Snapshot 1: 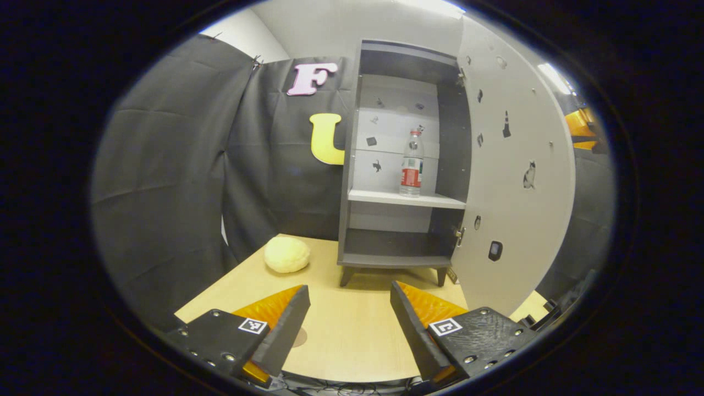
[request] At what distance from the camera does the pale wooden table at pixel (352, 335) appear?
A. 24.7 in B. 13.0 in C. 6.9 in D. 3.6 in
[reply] B. 13.0 in
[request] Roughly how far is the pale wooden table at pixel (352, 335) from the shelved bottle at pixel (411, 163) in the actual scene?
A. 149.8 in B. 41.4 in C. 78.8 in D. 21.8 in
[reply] D. 21.8 in
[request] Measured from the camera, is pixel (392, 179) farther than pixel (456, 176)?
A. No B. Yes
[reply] B. Yes
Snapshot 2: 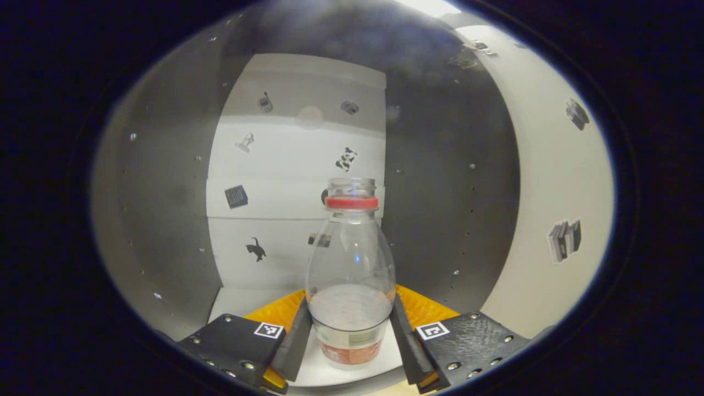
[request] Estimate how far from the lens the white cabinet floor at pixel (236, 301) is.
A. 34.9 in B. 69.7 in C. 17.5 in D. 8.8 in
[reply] D. 8.8 in
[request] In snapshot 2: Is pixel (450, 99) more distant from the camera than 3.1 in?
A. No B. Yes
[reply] B. Yes
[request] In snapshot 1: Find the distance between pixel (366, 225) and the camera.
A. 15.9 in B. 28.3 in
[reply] B. 28.3 in
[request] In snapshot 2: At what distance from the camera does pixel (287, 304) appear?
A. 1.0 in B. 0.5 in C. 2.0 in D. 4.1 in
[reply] D. 4.1 in
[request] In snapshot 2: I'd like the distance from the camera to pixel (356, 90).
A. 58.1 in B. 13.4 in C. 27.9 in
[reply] B. 13.4 in
